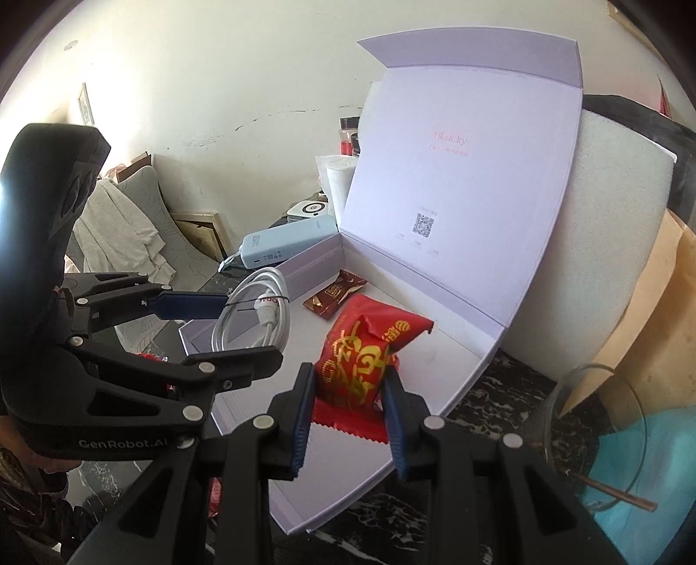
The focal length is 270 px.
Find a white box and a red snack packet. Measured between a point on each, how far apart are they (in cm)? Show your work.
White box: pixel (477, 114), depth ≈ 17.3 cm
Red snack packet: pixel (363, 340), depth ≈ 11.6 cm
Offset in the image plane ≈ 21.1 cm
Depth offset = 17.3 - 11.6 = 5.7 cm
Total distance = √(offset in the image plane² + depth offset²) = √(21.1² + 5.7²) = 21.9 cm
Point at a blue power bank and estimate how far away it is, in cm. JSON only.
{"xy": [276, 244], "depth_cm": 37.9}
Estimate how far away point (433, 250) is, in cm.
23.5
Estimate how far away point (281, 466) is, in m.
0.065
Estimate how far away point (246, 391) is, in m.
0.246
